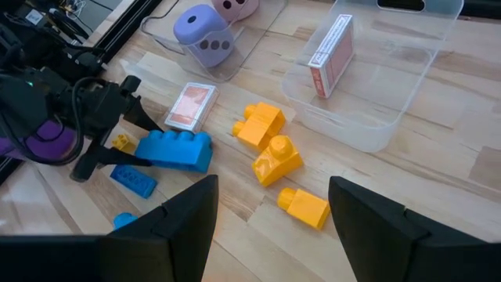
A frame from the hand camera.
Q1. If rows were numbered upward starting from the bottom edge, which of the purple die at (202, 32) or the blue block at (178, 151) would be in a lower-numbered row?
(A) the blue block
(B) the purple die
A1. A

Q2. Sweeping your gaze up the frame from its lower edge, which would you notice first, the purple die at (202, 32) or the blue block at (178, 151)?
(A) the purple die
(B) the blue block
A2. B

